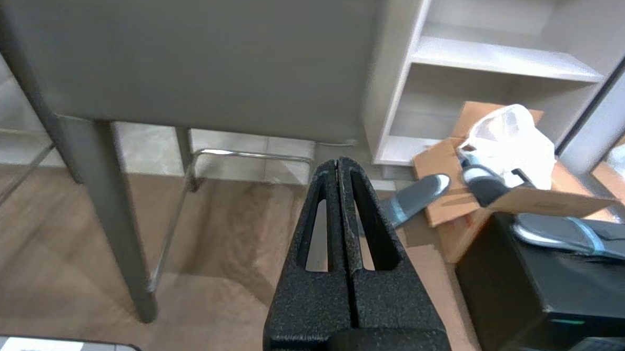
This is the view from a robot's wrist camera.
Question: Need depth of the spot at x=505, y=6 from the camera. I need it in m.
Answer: 1.106 m.

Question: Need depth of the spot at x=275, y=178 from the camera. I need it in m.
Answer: 1.143 m.

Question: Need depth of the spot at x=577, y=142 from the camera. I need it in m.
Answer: 1.020 m.

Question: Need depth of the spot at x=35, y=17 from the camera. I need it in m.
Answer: 0.317 m.

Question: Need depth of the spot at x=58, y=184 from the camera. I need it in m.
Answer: 1.000 m.

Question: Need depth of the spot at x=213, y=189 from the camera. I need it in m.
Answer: 1.071 m.

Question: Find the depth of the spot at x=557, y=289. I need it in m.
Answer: Roughly 0.635 m.

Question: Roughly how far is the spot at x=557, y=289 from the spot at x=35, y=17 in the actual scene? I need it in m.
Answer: That's roughly 0.877 m.

